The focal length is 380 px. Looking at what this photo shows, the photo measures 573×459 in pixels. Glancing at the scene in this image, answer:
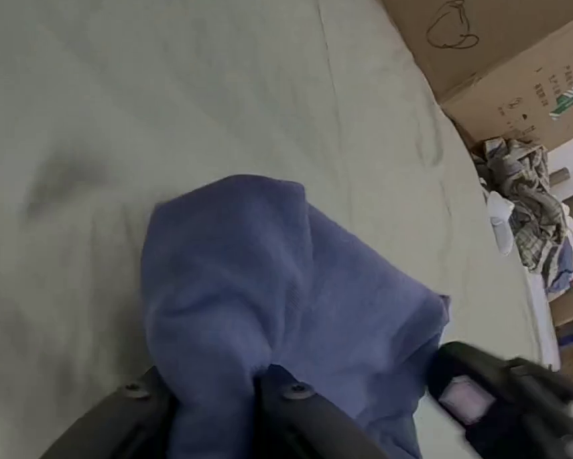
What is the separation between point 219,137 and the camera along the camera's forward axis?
221 millimetres

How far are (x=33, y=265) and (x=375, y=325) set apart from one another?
0.147m

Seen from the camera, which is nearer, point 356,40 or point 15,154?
point 15,154

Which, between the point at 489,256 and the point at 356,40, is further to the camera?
the point at 489,256

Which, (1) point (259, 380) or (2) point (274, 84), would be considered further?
(2) point (274, 84)

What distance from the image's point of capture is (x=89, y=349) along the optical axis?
0.422 ft

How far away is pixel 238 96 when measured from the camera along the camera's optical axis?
24.9 cm

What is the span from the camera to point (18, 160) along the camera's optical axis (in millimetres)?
130

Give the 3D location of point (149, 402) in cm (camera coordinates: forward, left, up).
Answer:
(8.3, 3.2, -4.3)

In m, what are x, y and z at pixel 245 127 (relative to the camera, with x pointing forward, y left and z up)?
(0.243, 0.026, 0.067)

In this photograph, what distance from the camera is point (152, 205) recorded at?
0.172m

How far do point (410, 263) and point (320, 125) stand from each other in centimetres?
14.9

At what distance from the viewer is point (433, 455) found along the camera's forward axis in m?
0.287

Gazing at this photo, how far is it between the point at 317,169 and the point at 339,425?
0.226 metres

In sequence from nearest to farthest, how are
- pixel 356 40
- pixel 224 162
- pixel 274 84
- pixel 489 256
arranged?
pixel 224 162 < pixel 274 84 < pixel 356 40 < pixel 489 256

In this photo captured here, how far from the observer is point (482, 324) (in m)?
0.445

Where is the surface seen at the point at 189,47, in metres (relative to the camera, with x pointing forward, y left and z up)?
(0.233, 0.063, 0.124)

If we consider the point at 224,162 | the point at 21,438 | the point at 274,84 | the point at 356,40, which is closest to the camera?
the point at 21,438

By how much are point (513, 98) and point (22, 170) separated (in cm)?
88.8

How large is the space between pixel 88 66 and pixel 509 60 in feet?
2.439

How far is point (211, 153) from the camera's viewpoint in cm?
21.2

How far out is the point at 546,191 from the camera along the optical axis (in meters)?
0.769

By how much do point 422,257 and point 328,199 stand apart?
0.479 ft
